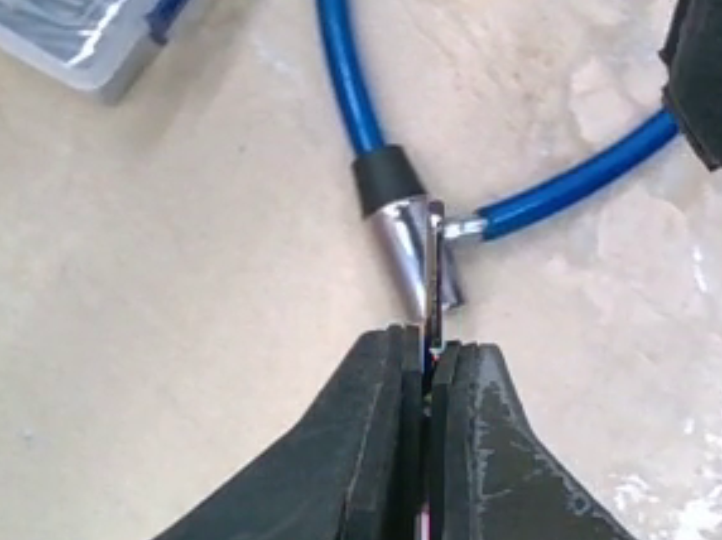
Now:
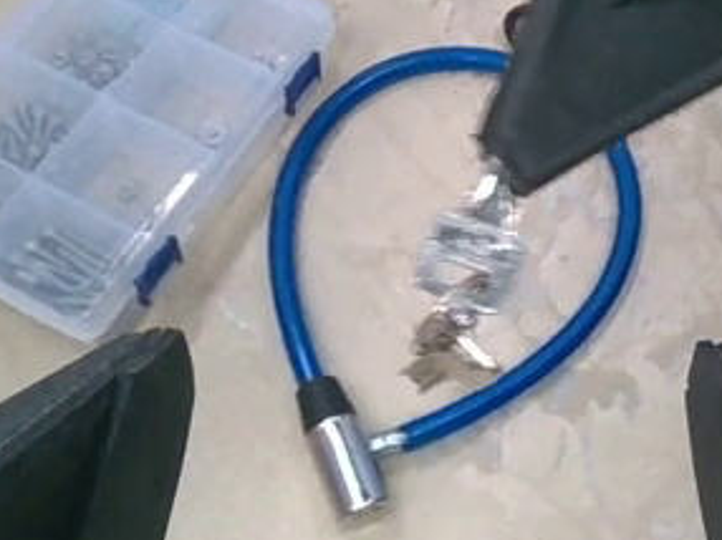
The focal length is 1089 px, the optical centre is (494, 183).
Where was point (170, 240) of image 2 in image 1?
out of view
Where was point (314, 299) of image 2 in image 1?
[372, 40]
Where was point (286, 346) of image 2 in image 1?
[340, 106]
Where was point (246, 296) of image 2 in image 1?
[284, 31]
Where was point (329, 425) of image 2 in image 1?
[394, 209]
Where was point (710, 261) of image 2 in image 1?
out of view
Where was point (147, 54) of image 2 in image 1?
out of view
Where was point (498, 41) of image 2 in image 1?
out of view
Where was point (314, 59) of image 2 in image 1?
out of view
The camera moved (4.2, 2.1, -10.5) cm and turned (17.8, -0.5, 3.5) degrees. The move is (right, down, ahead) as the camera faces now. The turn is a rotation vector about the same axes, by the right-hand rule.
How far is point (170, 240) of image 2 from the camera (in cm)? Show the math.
Match in image 1: out of view, so can't triangulate
Estimated depth ≈ 46.3 cm
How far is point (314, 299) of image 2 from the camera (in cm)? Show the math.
Match in image 1: (372, 40)
Lens distortion: small
Without the rotation = (372, 40) rotated by (-17.8, 0.5, -3.5) degrees = (383, 389)
Parallax in y = 389 − 299 = 90 px
Pixels from centre = 389 − 183 = 206 px
Depth = (focal length × move down − pixels from centre × move ahead) / parallax = (1089 × 2.1 − 206 × (-10.5)) / 90 = (2286.9 − (-2163)) / 90 = 4449.9 / 90 = 49.4 cm
